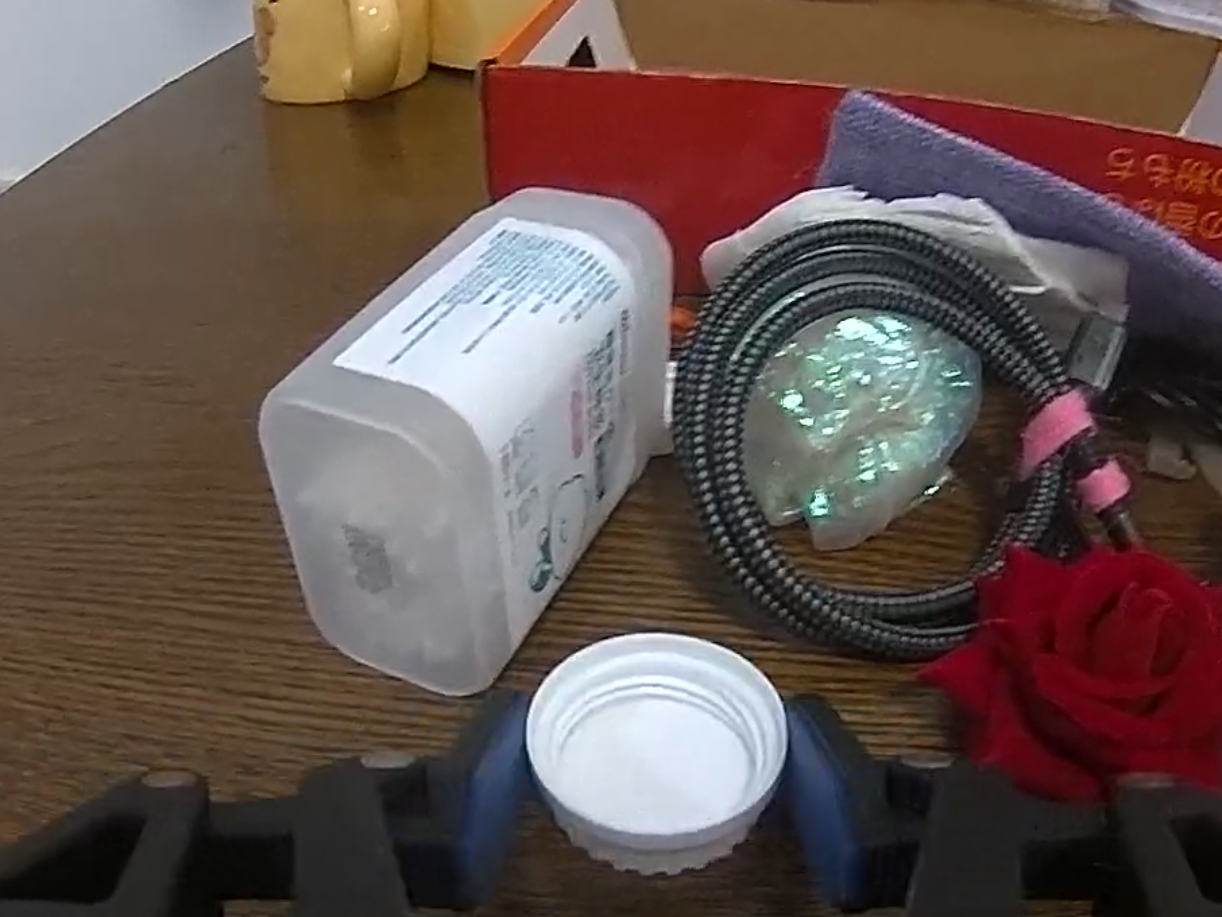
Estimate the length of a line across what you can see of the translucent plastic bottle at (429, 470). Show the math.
True span ≈ 10.0 cm
Edge pixels: (316, 625), (626, 203)
Span in pixels = √((626 - 316)² + (625 - 203)²) = 524 px
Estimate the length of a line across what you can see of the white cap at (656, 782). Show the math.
True span ≈ 3.7 cm
Edge pixels: (656, 634), (656, 873)
Span in pixels = 873 - 634 = 239 px
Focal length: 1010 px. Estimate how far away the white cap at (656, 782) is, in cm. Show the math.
Distance = focal length · true span / span in pixels = 1010 · 3.7 / 239 = 15.6 cm
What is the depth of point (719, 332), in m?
0.197
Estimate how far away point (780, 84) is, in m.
0.258
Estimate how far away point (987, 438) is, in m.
0.250
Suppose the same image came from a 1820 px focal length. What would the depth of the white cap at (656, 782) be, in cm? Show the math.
Distance = focal length · true span / span in pixels = 1820 · 3.7 / 239 = 28.2 cm
